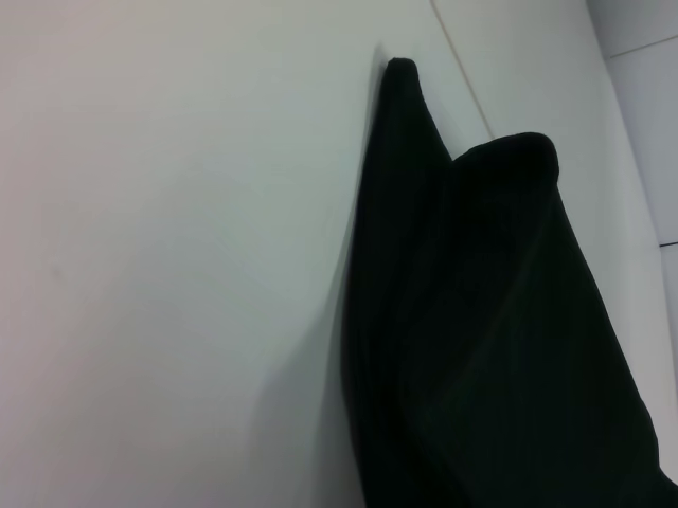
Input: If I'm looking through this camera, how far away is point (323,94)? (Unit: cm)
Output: around 22.1 centimeters
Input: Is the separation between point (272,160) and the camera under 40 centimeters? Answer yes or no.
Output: yes
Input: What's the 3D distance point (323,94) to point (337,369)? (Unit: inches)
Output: around 3.7 inches
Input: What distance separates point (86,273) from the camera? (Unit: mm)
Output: around 127 millimeters
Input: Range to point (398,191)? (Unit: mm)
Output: around 252 millimeters
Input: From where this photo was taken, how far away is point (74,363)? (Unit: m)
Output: around 0.121 meters
